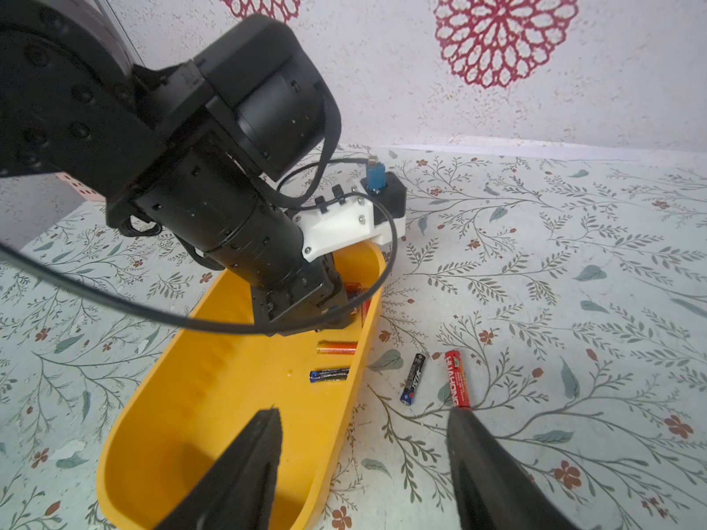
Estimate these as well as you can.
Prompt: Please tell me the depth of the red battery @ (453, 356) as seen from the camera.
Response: Roughly 26.2 centimetres.

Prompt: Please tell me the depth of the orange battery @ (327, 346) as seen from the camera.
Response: Roughly 29.1 centimetres.

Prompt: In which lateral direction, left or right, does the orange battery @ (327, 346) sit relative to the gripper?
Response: Left.

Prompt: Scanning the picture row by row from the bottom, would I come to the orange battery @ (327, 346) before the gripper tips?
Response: No.

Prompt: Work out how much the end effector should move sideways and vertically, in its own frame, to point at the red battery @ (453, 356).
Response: Right by 7.8 centimetres, then down by 10.0 centimetres.

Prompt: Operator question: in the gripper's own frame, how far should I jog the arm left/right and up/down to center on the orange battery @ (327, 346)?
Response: Left by 3.7 centimetres, then down by 11.3 centimetres.

